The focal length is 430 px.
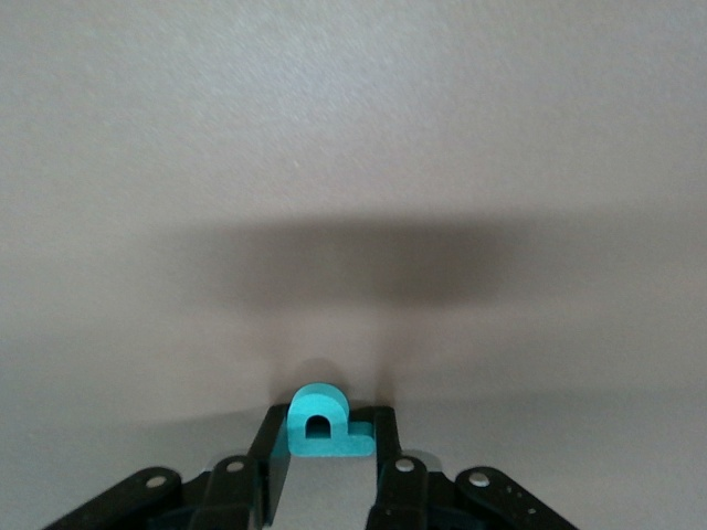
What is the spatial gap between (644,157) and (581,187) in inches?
0.81

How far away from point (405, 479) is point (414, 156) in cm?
9.2

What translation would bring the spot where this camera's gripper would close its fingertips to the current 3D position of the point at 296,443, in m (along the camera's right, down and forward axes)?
(-0.011, -0.001, -0.014)

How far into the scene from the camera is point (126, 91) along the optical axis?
0.423 ft

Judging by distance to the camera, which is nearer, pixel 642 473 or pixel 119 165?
pixel 119 165

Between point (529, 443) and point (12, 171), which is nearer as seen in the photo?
point (12, 171)

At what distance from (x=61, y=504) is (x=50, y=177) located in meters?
0.126

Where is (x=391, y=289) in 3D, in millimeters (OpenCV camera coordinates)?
(12, 7, 144)

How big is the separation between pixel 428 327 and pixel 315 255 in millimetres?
46

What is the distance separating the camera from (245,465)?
0.117 metres

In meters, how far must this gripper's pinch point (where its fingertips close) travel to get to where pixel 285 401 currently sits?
0.023

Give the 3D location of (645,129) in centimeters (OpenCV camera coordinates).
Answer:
(8.8, -4.3, 13.0)

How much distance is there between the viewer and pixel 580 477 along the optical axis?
162 millimetres

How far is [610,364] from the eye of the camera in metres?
0.150

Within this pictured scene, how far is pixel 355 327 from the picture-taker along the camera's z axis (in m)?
0.147

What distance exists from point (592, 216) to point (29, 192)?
0.596 feet

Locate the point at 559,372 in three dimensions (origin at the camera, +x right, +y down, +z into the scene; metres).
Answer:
(0.072, 0.036, 0.151)

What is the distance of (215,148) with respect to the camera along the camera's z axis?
5.23 inches

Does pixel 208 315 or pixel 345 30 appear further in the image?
pixel 208 315

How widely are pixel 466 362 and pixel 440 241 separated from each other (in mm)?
45

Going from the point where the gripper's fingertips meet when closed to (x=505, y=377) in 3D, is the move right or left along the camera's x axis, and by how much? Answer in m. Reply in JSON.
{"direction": "right", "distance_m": 0.063}

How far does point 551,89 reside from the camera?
127 millimetres

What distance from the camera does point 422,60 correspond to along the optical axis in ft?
0.412

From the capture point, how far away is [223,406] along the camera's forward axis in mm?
155
